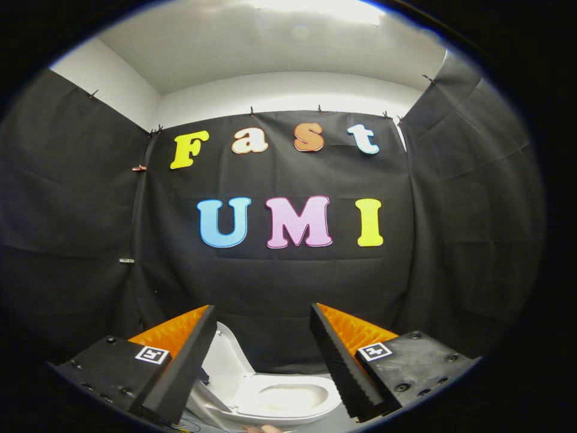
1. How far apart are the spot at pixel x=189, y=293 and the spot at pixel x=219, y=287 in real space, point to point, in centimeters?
About 20.6 centimeters, straight-line.
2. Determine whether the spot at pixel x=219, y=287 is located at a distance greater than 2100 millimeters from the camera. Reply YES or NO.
NO
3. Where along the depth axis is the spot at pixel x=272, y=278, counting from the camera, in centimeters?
99.8 centimeters.
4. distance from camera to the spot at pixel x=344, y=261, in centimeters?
It's about 104.9 centimeters away.
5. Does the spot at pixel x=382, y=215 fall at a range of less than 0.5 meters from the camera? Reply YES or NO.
NO
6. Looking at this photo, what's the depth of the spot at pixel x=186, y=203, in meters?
1.124 meters from the camera.
